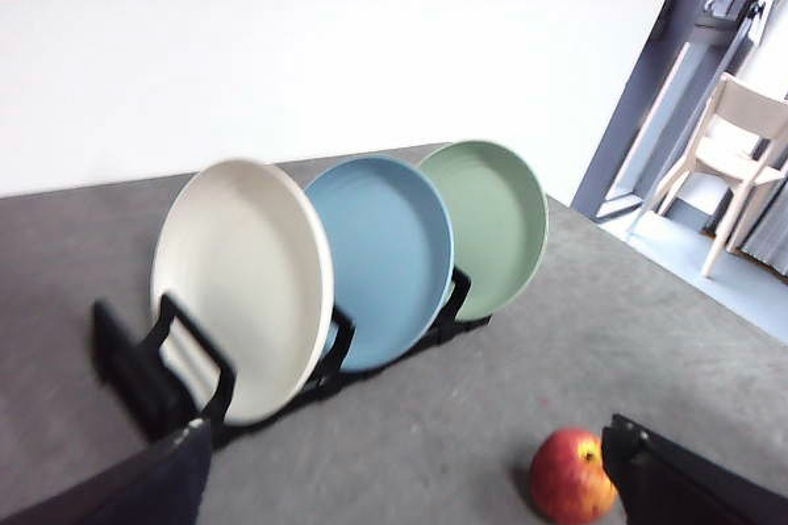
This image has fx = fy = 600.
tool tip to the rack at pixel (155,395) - 34.1 cm
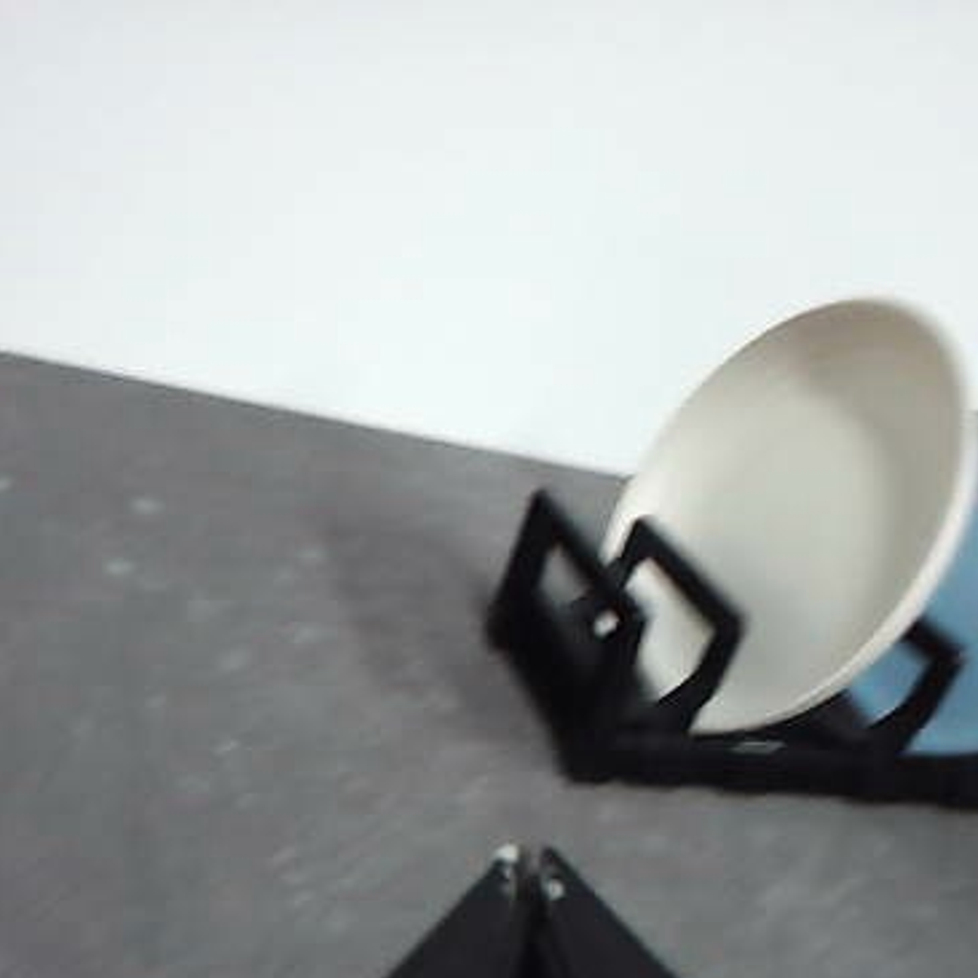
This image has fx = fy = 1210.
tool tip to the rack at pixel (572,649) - 37.2 cm
